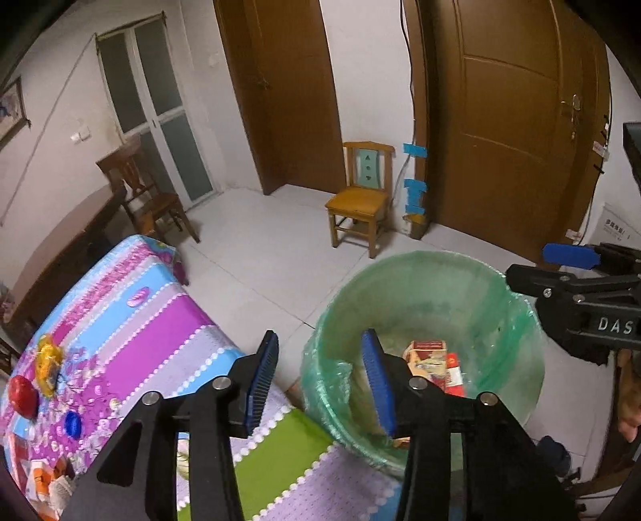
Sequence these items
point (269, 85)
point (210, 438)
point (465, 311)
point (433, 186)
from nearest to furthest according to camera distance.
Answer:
point (210, 438), point (465, 311), point (433, 186), point (269, 85)

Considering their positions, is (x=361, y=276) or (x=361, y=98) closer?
(x=361, y=276)

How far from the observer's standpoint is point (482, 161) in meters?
0.922

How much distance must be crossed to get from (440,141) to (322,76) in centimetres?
76.6

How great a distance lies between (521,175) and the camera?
2.675ft

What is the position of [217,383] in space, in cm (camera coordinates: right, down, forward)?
(-3.4, 3.7, 7.2)

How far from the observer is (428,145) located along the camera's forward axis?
0.930m

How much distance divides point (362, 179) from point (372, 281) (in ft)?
3.548

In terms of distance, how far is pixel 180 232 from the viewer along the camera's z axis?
1.795 meters

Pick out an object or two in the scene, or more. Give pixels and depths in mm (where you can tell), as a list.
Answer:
- yellow wrapper [48, 365]
- small yellow chair [361, 196]: 1169 mm
- green bag [433, 277]: 279 mm
- dark chair [148, 192]: 1557 mm

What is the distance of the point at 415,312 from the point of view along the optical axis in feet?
1.025

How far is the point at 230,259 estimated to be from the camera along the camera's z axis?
4.681ft

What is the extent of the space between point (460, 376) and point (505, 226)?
1.190 m

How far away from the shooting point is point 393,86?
79.7cm

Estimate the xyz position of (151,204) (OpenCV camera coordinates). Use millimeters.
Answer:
(-1241, -509, 1454)

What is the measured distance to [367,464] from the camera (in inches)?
5.21

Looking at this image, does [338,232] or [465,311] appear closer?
[465,311]

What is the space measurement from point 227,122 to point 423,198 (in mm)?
1602
